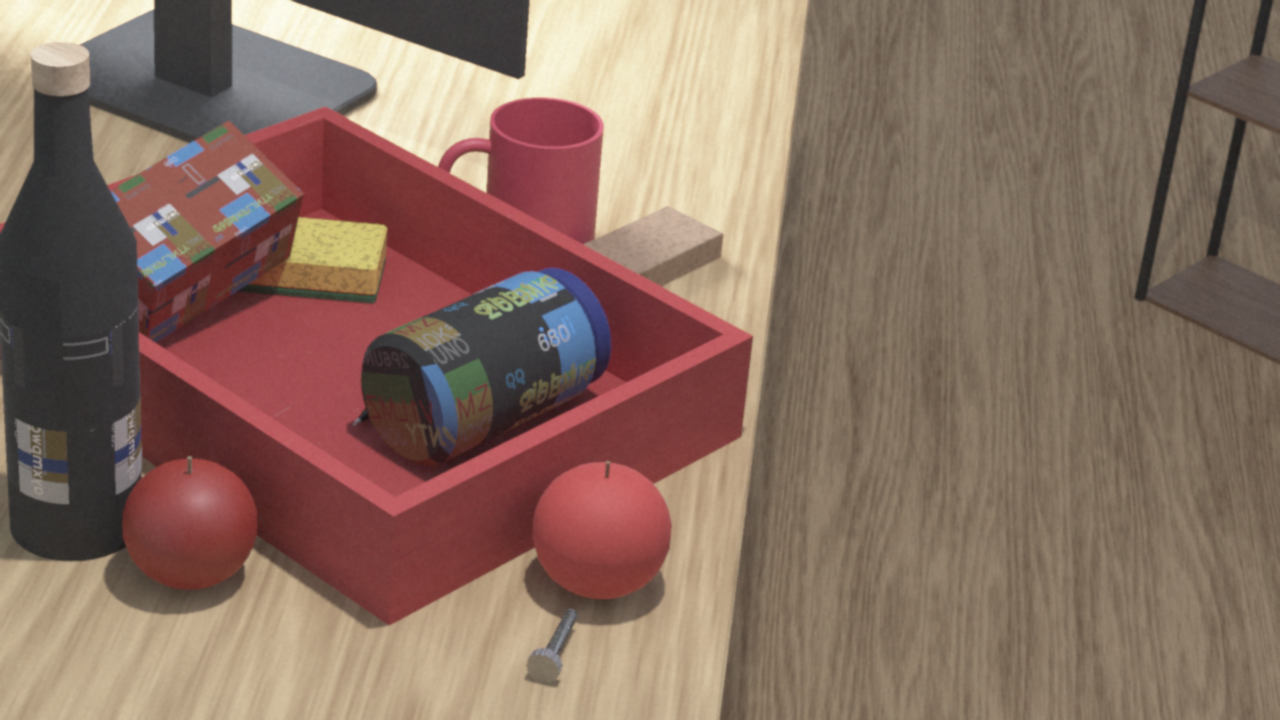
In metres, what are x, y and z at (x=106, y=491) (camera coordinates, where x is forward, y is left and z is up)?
(1.532, 0.302, -0.074)

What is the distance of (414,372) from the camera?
1.61m

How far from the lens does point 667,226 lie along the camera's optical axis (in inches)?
74.91

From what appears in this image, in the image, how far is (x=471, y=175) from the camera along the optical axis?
1.99m

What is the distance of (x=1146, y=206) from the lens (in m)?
3.63

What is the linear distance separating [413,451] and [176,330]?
0.719ft

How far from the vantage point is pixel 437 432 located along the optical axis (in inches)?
63.69

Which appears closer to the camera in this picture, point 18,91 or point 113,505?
point 113,505

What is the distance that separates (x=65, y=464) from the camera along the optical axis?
4.964ft

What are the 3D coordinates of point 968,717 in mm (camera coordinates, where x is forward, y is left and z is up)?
(2666, -323, -352)

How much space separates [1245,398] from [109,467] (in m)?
1.98

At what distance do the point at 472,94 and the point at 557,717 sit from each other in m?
0.76

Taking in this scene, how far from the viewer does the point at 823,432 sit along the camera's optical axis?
10.130ft

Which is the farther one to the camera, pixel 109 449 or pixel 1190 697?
pixel 1190 697

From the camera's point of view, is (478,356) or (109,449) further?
(478,356)

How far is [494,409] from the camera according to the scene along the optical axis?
1.63m

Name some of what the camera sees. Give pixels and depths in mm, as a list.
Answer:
- bottle (68,332): 1469 mm
- box (206,226): 1713 mm

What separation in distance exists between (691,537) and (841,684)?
3.648 ft
